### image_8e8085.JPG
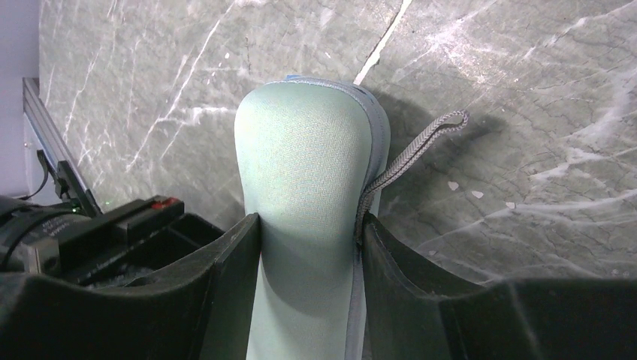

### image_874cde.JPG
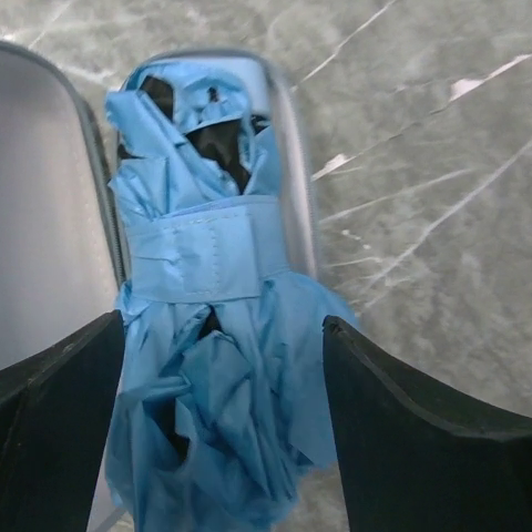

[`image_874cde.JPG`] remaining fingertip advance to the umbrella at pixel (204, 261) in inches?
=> 1.0 in.
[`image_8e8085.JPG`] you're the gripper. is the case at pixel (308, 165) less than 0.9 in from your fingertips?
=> Nope.
